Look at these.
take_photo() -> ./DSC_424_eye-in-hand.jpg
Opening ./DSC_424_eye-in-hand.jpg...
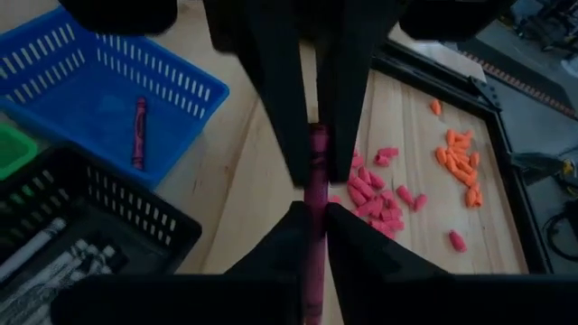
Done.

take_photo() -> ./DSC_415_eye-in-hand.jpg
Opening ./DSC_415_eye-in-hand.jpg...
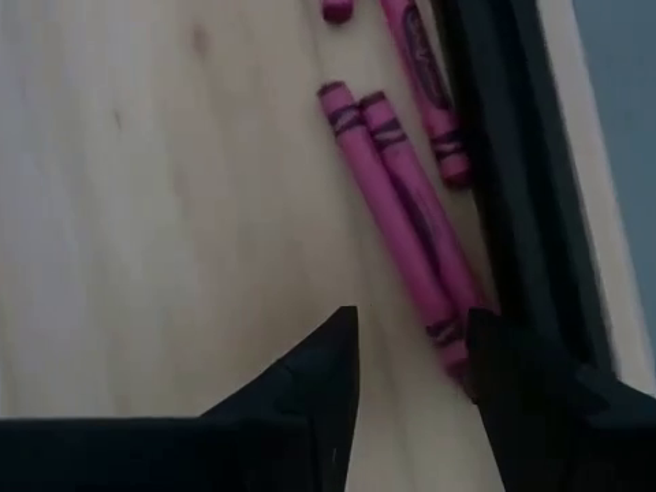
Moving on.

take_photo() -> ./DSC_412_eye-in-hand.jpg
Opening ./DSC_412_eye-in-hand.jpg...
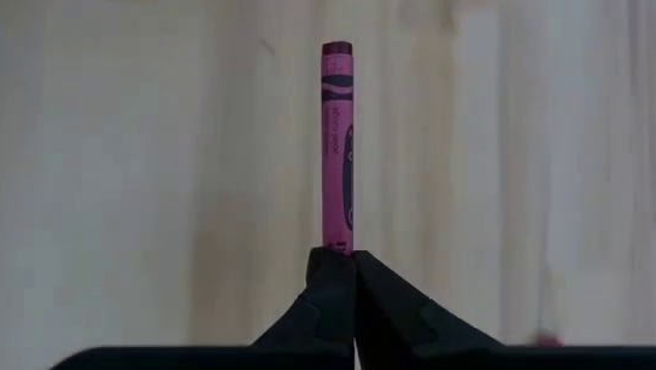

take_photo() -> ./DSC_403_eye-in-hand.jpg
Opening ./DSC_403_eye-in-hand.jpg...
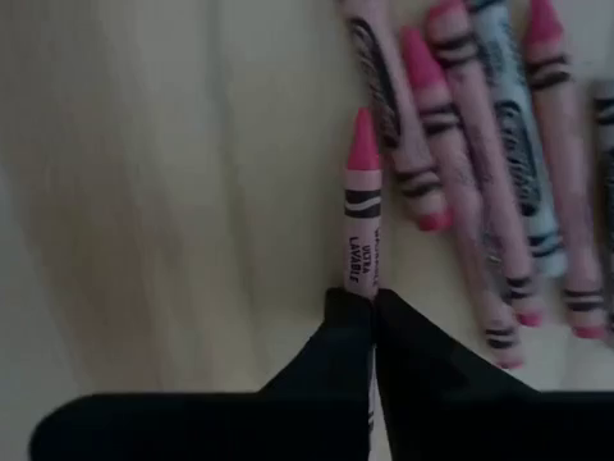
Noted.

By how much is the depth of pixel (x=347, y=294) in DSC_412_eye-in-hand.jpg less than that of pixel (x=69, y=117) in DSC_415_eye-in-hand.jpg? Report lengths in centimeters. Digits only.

5.1

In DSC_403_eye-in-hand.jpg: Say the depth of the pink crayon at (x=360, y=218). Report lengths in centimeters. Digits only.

8.9

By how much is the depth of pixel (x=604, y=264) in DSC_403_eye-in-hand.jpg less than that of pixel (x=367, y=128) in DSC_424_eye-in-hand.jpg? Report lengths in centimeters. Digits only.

29.1

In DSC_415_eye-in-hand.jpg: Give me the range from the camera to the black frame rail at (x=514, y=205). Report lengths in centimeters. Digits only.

10.9

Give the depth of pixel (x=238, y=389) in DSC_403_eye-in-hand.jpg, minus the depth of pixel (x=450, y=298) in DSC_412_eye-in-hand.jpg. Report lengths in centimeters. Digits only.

-7.8

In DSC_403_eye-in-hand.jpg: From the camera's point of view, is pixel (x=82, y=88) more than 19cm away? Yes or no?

No

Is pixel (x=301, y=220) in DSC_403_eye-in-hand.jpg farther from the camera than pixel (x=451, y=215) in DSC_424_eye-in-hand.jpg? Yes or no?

No

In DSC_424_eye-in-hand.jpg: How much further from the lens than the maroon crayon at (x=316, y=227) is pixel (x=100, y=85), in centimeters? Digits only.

17.6

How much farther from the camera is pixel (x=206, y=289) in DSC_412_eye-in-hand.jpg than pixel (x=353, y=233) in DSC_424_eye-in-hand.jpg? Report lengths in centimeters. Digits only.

9.3

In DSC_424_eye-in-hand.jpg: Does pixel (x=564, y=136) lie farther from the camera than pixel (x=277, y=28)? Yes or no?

Yes

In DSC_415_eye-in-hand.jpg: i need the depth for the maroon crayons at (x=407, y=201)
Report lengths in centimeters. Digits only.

11.7

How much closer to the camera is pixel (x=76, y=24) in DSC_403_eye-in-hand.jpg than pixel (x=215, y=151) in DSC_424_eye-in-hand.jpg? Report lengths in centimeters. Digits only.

21.2

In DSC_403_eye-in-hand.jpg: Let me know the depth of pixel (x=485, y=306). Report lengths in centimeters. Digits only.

9.8

